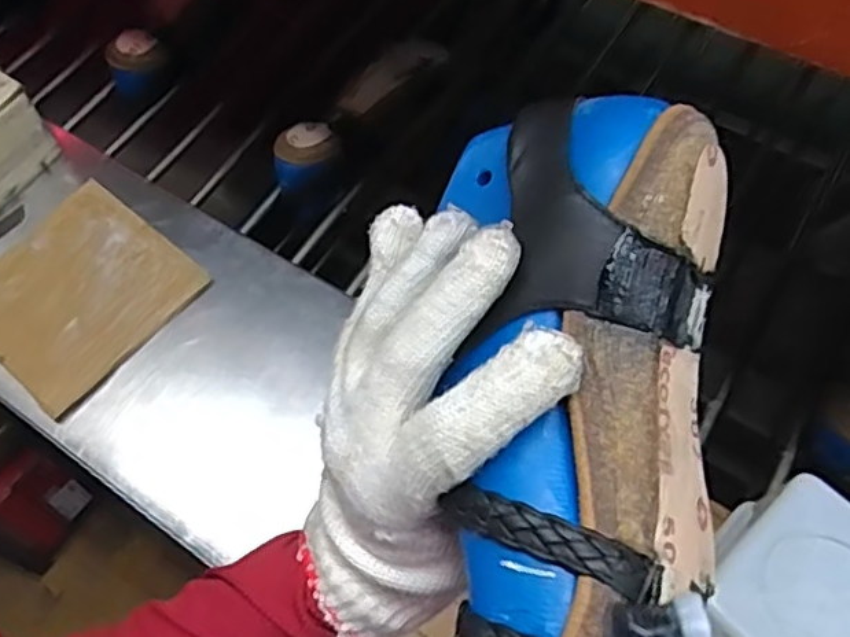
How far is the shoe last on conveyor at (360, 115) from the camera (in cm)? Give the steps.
Edges: (276, 179), (441, 45)
Real size ≈ 21.6 cm
Apparent size = √((441 - 276)² + (179 - 45)²) = 213 px
Focal length ≈ 770 px
Depth = focal length · real size / apparent size = 770 · 21.6 / 213 = 78.1 cm
